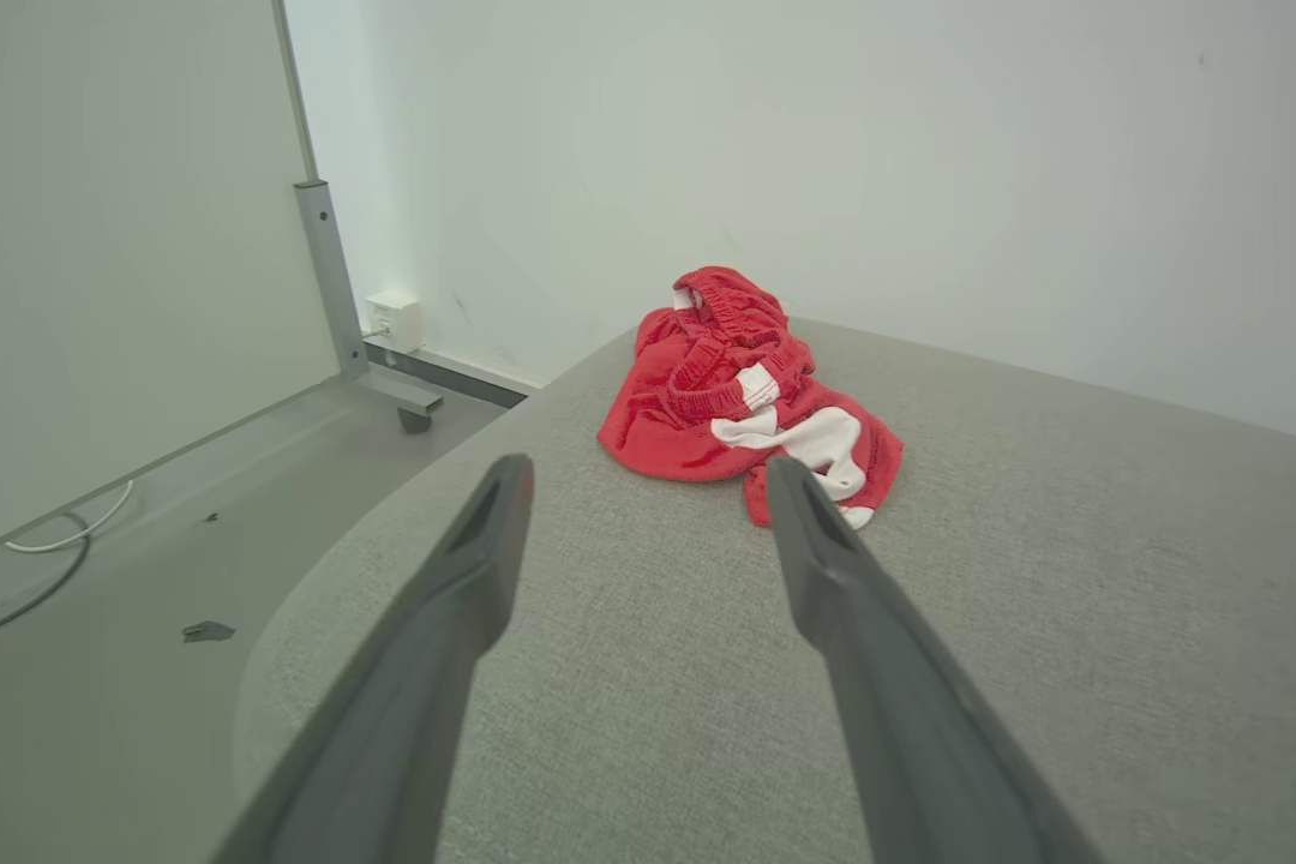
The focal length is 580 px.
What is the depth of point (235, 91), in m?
0.712
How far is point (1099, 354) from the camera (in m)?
0.589
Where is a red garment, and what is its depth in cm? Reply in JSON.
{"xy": [720, 400], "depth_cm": 31.8}
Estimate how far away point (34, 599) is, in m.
0.670
